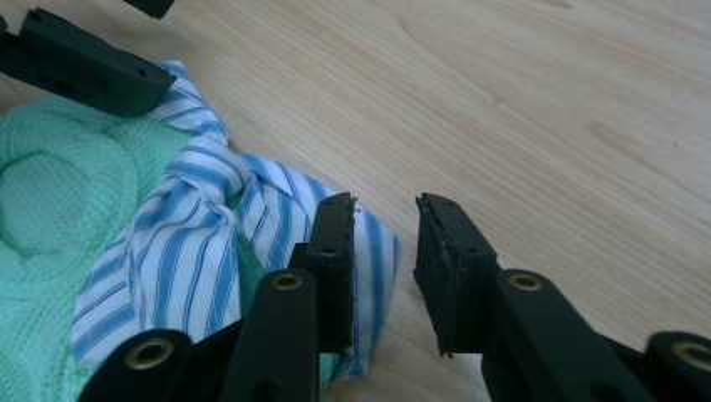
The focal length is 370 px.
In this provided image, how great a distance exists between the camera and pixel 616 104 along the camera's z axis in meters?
0.140

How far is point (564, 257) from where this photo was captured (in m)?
0.119

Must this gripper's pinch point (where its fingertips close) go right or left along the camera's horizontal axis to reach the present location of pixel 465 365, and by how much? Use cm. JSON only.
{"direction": "right", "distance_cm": 2.4}

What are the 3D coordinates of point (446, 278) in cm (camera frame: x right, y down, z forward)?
(1.9, 1.6, 7.6)

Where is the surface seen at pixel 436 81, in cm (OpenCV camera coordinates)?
(3.4, -4.9, 15.0)

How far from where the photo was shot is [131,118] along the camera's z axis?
14.2 centimetres

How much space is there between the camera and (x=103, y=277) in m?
0.119

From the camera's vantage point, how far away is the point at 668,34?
15.2 cm

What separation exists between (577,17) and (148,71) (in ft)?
0.584

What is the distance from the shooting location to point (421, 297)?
11.7 centimetres

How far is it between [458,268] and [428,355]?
51 mm

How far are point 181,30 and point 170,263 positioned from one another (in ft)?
0.389

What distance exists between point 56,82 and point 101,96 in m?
0.013

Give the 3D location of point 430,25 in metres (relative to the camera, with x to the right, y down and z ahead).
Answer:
(0.033, -0.078, 0.162)

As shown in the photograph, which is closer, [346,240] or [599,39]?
[346,240]

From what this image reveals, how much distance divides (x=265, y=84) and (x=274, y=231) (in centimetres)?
8.0

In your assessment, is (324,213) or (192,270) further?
(192,270)

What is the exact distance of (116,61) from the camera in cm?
12.4

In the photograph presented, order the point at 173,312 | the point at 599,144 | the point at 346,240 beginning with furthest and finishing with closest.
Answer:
the point at 599,144
the point at 173,312
the point at 346,240

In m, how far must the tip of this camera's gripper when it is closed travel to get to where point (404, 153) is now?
0.037

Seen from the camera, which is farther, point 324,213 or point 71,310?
point 71,310

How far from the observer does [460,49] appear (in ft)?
0.511

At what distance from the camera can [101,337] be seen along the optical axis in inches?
4.40

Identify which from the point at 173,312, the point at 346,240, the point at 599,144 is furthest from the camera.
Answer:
the point at 599,144

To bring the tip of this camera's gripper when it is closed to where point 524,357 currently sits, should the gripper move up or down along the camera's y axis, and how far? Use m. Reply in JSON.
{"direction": "down", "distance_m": 0.018}

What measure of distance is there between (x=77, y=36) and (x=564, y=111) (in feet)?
0.573

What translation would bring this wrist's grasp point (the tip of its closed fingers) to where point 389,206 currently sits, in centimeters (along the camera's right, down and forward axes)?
(0.4, -0.4, 1.7)
